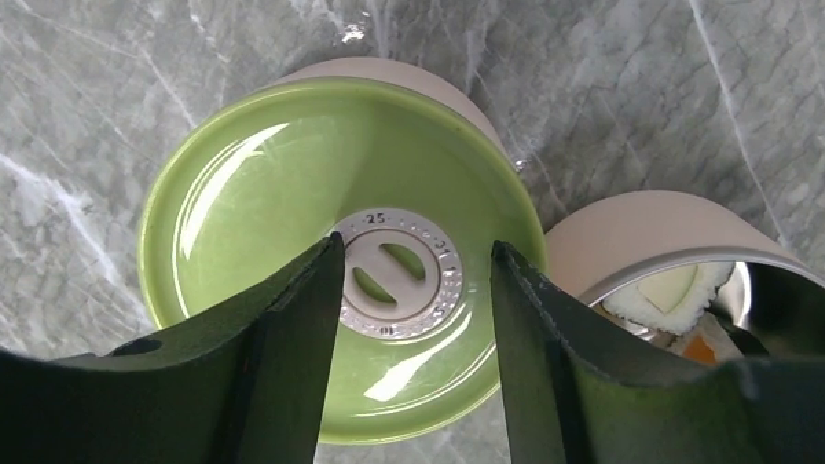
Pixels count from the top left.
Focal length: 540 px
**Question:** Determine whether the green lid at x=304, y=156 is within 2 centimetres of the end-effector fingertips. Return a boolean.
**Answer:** false

